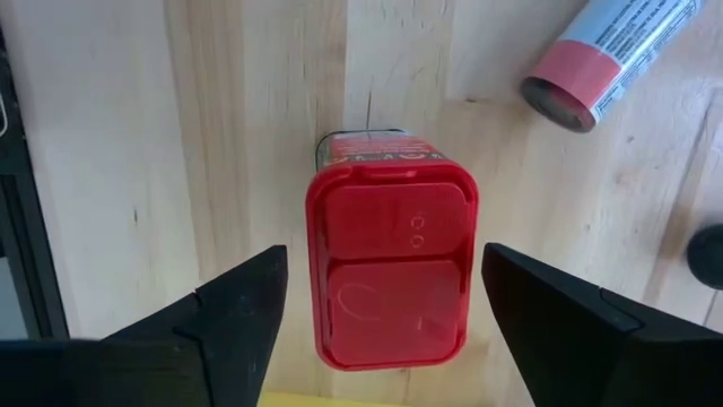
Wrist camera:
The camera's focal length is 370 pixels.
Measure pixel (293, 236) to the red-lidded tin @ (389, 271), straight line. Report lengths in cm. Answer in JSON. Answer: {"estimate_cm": 9}
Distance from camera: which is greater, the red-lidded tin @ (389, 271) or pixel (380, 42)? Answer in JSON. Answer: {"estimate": "pixel (380, 42)"}
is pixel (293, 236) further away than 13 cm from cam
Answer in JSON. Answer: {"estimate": true}
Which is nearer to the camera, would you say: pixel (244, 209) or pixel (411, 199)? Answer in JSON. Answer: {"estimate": "pixel (411, 199)"}
